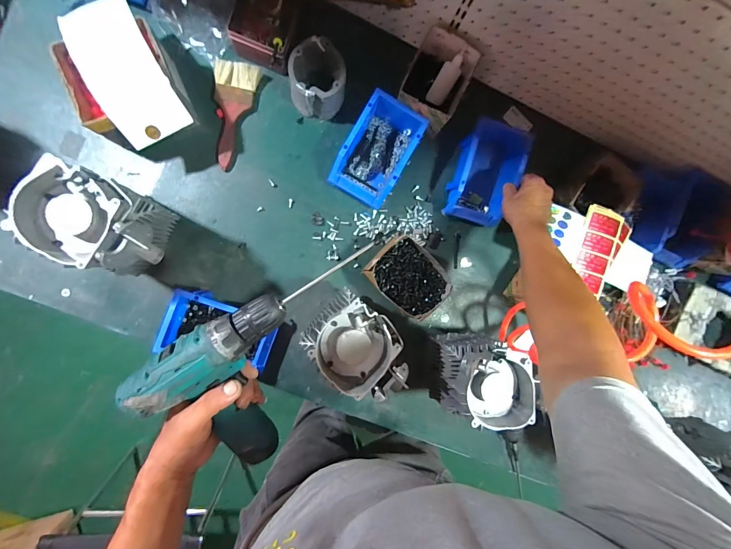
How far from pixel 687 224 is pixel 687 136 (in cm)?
21.7

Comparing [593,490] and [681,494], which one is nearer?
[681,494]

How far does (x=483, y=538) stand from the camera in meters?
0.23

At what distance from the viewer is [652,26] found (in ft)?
1.51

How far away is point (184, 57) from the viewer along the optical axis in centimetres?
60.3

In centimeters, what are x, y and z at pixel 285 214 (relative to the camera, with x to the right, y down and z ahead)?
(-15.9, -12.0, 63.8)

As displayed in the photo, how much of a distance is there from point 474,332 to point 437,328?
0.09 m

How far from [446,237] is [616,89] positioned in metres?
0.39

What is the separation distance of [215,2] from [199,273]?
52.4 centimetres

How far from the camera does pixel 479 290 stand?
701 millimetres

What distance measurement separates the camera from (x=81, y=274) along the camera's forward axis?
0.59 m

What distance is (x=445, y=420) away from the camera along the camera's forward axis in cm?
67.7

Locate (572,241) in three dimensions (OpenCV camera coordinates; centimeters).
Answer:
(39.4, -6.3, 61.3)

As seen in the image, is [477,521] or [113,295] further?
[113,295]

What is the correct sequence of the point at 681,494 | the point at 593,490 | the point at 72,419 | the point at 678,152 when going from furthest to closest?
the point at 72,419, the point at 678,152, the point at 593,490, the point at 681,494

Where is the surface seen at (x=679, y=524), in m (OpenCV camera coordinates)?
(0.177, 0.141, 0.181)

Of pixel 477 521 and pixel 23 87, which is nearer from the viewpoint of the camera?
pixel 477 521

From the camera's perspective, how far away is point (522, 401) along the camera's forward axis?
1.704 feet

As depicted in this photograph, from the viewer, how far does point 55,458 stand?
137.4cm

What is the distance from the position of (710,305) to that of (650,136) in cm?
39.6

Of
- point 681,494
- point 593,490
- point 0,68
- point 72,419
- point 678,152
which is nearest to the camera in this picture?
point 681,494

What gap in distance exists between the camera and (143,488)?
0.34m

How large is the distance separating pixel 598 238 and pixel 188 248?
0.78 m
